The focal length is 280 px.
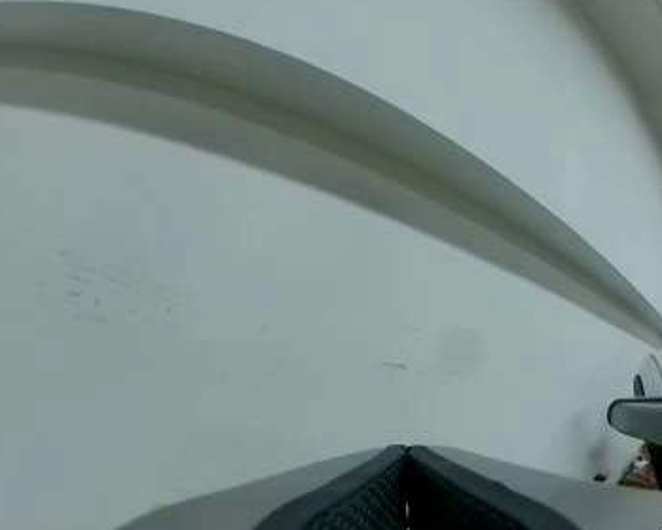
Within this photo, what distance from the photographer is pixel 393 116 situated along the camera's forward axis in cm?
53.8

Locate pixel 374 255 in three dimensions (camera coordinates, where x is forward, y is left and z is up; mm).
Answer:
(641, -97, 22)

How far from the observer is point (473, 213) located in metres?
0.740

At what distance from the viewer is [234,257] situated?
0.559 metres

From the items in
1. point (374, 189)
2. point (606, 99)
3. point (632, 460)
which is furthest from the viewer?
point (632, 460)

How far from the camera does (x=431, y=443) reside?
632mm

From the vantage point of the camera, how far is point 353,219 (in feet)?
2.083

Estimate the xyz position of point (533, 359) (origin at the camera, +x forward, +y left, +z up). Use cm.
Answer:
(77.6, -68.4, -31.5)

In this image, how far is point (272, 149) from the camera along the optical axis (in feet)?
1.962

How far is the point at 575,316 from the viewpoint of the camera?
87.2cm

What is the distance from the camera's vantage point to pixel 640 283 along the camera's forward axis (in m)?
0.848

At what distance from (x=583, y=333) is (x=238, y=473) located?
133.5 centimetres

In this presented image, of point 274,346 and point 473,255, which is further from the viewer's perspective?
point 473,255

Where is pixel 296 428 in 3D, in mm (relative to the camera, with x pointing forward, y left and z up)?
(549, 84, -337)

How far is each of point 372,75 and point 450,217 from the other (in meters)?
0.399

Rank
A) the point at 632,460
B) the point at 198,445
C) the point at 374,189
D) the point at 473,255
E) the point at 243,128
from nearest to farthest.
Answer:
1. the point at 198,445
2. the point at 243,128
3. the point at 374,189
4. the point at 473,255
5. the point at 632,460

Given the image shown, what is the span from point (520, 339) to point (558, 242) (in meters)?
0.360

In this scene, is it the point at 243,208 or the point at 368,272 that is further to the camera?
the point at 368,272

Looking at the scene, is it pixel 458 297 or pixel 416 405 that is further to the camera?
pixel 458 297

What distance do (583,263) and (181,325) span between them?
127.6 cm

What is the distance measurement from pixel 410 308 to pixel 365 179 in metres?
0.321

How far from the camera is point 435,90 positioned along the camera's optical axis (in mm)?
544

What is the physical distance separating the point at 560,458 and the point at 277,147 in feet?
5.070
